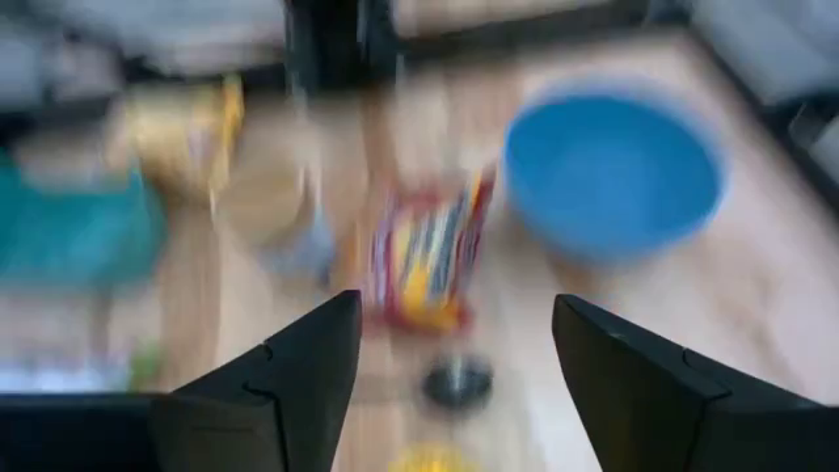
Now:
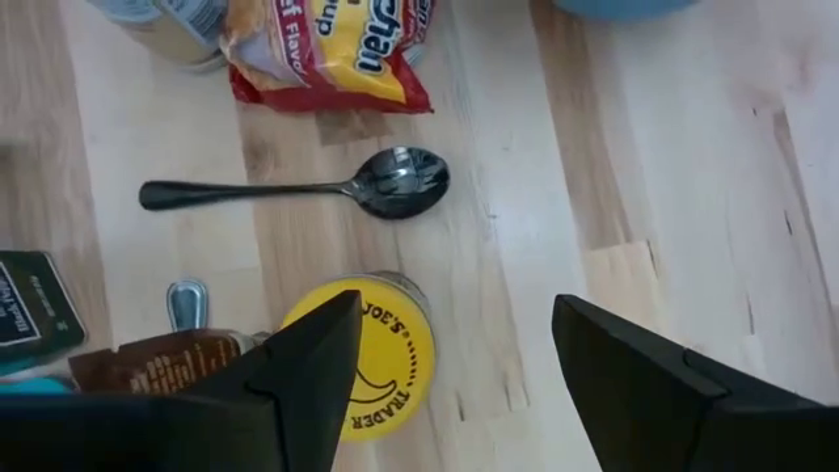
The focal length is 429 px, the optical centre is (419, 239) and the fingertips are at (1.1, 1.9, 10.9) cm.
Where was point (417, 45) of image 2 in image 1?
[464, 279]
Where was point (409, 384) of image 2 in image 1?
out of view
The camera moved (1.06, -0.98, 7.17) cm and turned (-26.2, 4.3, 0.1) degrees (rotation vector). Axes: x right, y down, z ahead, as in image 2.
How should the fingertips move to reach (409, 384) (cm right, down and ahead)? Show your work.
In image 1: out of view, so can't triangulate
Estimated depth: about 12.7 cm
Right of the camera = (x - centre x) * depth / focal length = (409 - 419) * 12.7 / 429 = -0.3 cm
Down from the camera = (y - centre y) * depth / focal length = (384 - 239) * 12.7 / 429 = 4.3 cm
From the fingertips = (right, down, depth) - fingertips = (-0.3, 4.3, 12.7) - (1.1, 1.9, 10.9) = (-1.4, 2.4, 1.8) cm
Between the fingers? no
